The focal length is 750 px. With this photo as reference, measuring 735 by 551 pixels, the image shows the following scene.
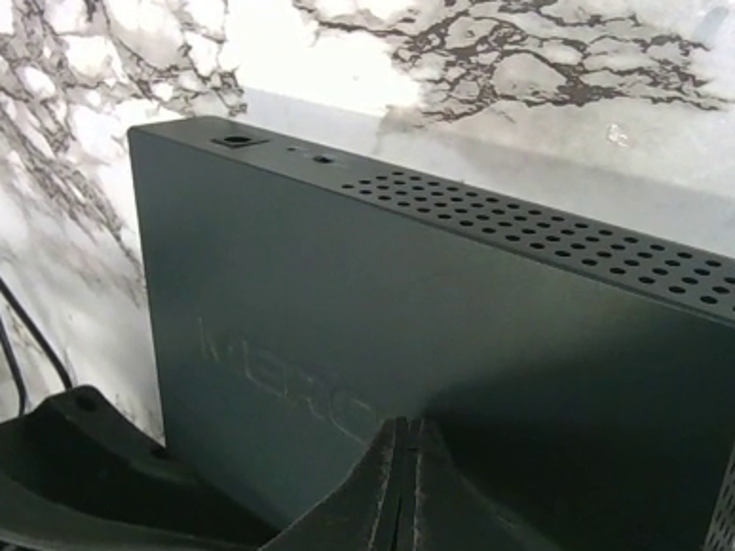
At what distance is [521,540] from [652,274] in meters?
0.050

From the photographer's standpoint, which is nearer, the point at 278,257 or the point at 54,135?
the point at 278,257

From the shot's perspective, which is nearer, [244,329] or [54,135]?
[244,329]

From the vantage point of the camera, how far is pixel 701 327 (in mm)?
102

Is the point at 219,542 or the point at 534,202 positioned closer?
the point at 534,202

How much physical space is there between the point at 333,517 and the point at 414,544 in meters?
0.014

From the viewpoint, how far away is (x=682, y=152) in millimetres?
122

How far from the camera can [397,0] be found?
0.157m

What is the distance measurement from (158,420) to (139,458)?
5.2 cm

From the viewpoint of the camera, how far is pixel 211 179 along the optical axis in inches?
6.80

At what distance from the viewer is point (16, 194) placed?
1.051 ft

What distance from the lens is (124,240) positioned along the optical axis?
10.53 inches

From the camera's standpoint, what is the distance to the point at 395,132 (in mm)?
166

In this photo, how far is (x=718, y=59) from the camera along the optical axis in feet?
0.377

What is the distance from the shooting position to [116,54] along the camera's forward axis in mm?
237

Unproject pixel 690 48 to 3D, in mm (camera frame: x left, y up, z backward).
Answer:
(-52, 36, -118)

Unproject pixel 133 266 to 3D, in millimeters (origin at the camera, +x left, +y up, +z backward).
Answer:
(80, 2, -268)

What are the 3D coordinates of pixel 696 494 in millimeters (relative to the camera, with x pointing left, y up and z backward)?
(-50, -33, -107)

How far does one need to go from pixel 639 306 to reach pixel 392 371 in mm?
56

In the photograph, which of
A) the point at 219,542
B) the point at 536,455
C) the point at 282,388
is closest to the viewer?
the point at 536,455

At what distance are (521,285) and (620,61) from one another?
0.043 meters

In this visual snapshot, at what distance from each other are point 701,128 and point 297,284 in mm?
86

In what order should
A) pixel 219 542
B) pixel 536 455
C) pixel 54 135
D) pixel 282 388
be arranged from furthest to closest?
1. pixel 54 135
2. pixel 219 542
3. pixel 282 388
4. pixel 536 455
